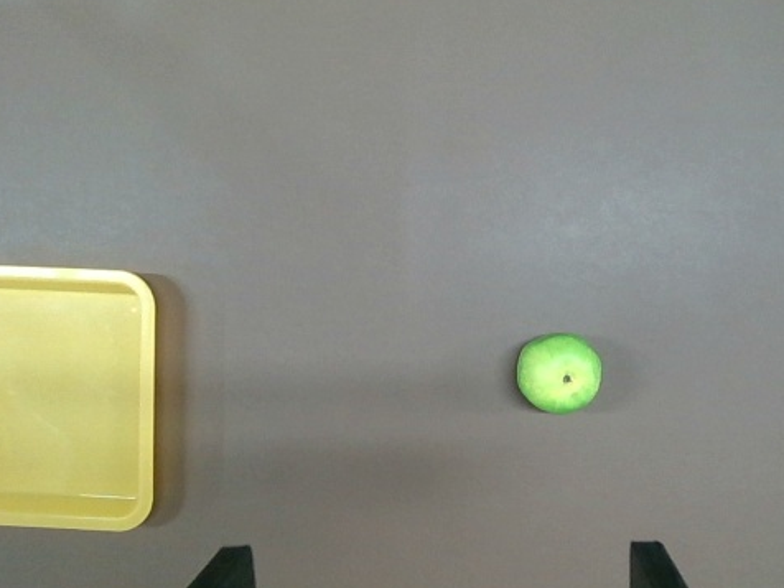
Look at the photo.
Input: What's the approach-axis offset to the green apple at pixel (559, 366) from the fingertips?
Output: 0.41 metres.
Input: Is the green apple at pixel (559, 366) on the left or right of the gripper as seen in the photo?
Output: Right.
